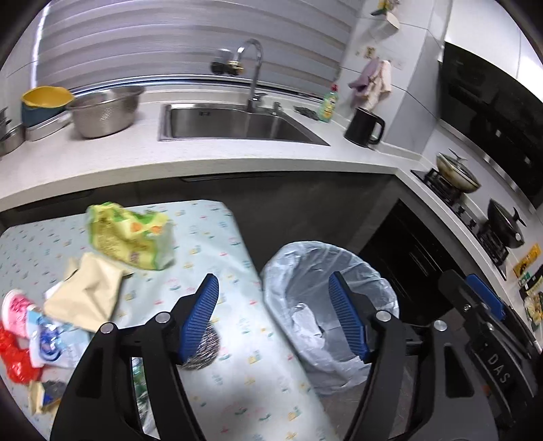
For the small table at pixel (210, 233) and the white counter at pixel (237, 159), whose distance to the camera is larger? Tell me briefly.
The white counter is farther.
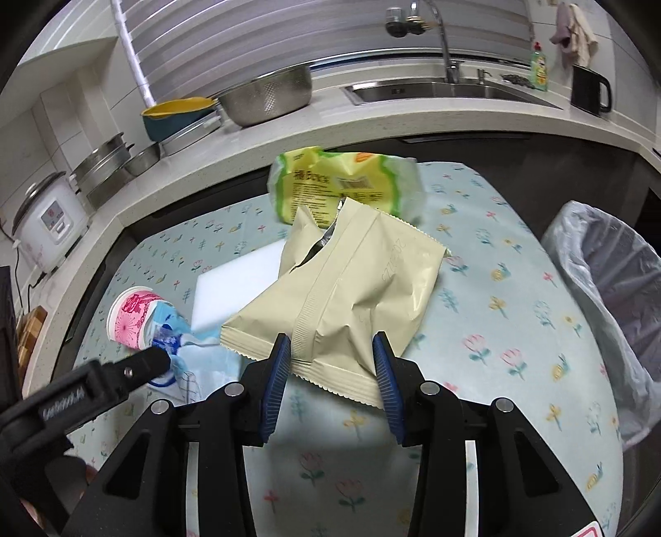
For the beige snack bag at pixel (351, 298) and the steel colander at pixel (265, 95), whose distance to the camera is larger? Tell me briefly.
The steel colander is farther.
